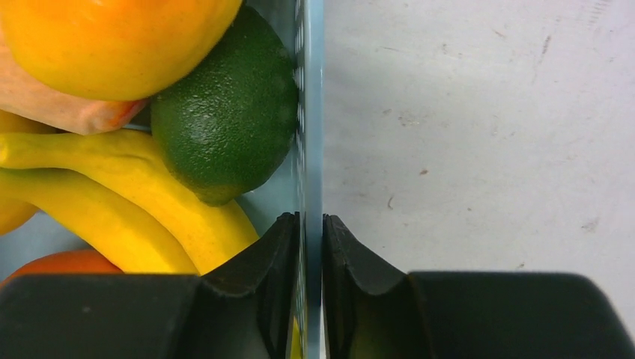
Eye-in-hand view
Give the depth of pixel (409, 49) relative to the camera. 184 millimetres from the camera.
Pixel (196, 54) or pixel (209, 232), farther from camera? The farther one is pixel (209, 232).
Pick the farther one: pixel (421, 164) or pixel (35, 158). pixel (421, 164)
Can you tell how far pixel (95, 231) is from the camera? Maybe 158 millimetres.
